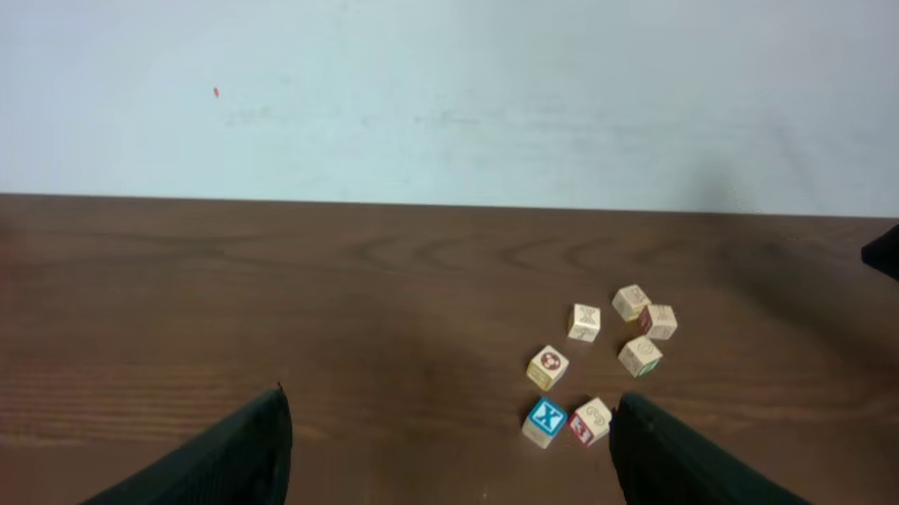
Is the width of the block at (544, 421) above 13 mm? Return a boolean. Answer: true
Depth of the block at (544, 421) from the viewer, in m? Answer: 0.436 m, roughly.
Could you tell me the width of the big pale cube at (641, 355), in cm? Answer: 3.9 cm, roughly.
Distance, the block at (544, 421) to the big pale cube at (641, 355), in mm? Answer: Approximately 141 mm.
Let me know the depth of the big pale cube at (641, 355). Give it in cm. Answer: Looks like 49.6 cm.
